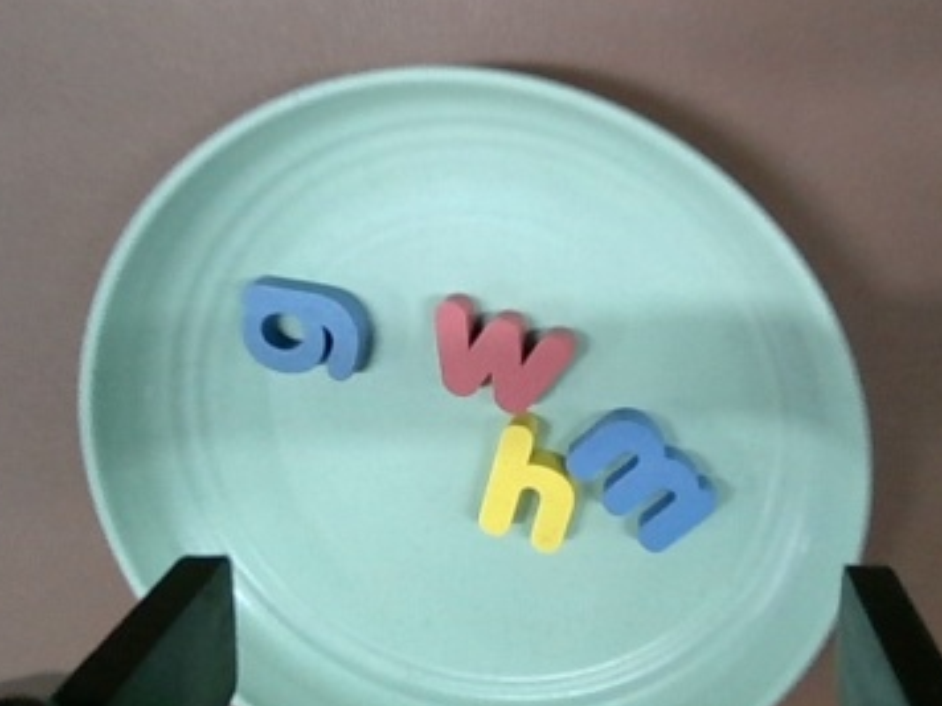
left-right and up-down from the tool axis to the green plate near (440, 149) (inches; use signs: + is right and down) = -1.2, -2.9
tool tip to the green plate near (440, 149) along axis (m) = 0.096
